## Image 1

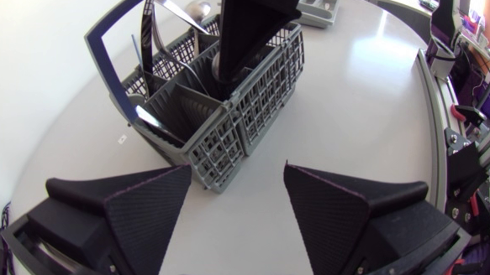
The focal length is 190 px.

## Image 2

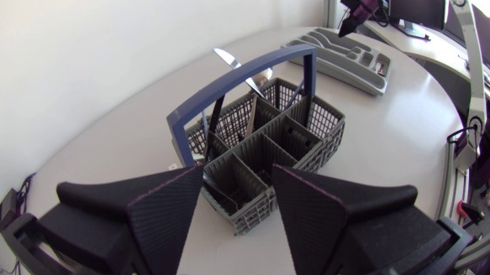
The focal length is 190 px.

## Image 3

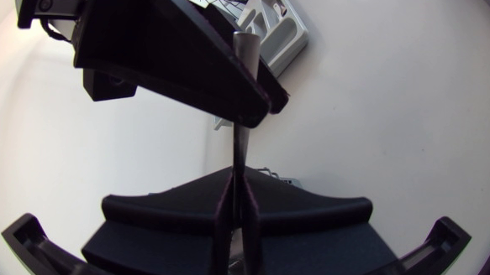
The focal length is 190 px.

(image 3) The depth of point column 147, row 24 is 5.5 centimetres.
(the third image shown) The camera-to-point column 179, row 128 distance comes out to 78.3 centimetres.
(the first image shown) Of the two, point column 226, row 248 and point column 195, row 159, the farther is point column 226, row 248.
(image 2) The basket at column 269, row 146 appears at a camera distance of 26.9 centimetres.
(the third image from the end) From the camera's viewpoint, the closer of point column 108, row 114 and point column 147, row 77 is point column 147, row 77.
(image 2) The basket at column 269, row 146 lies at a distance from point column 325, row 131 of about 11.9 centimetres.
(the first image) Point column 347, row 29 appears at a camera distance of 41.2 centimetres.
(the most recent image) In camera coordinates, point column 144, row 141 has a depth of 68.9 centimetres.
